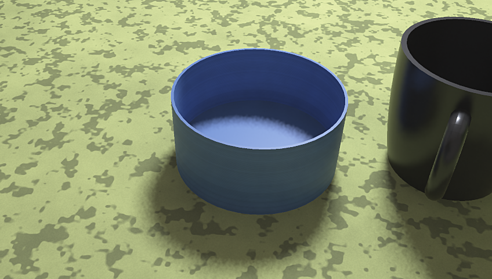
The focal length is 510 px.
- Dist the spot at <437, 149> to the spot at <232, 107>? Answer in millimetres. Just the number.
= 137
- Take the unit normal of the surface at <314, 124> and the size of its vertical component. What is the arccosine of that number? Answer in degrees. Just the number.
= 0
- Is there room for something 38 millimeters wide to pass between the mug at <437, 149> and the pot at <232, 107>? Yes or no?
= No.
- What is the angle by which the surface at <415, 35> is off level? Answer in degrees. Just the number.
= 90
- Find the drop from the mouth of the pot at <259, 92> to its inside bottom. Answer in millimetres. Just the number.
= 40
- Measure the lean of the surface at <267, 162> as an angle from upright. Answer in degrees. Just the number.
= 0
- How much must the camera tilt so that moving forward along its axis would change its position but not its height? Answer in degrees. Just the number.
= 39
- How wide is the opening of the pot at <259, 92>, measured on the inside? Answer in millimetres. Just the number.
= 98
